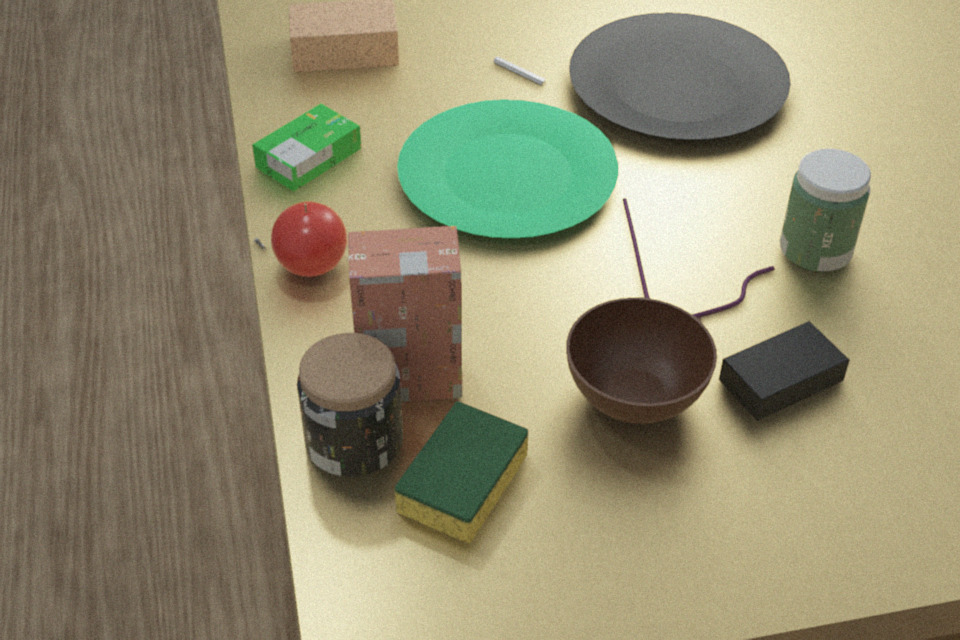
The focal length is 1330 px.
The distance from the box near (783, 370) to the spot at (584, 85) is 0.50 meters.
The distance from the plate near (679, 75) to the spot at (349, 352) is 0.68 meters.
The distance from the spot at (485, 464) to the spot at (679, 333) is 0.24 meters.
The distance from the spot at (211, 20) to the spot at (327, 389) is 2.22 meters.
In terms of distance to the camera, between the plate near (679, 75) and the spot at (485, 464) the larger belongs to the plate near (679, 75).
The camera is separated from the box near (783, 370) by 1.24 meters.
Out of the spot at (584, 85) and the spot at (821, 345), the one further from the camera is the spot at (584, 85).
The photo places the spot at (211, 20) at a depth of 3.15 meters.
